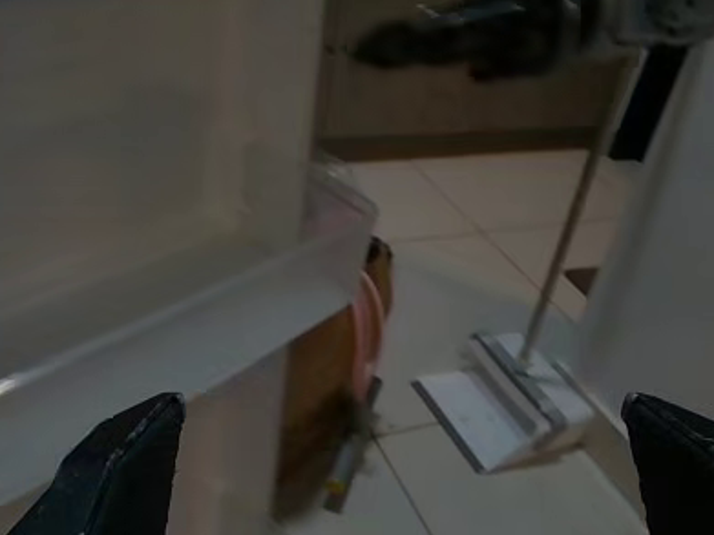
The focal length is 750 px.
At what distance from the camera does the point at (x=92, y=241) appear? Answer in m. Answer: Approximately 0.390 meters.
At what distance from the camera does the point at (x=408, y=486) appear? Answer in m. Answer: Approximately 1.141 meters.
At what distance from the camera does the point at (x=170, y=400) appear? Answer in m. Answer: Approximately 0.105 meters.
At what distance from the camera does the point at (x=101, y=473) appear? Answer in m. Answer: Approximately 0.083 meters.
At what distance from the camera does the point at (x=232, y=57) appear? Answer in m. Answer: Approximately 0.412 meters.
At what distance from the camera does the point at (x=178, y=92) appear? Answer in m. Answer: Approximately 0.397 meters.
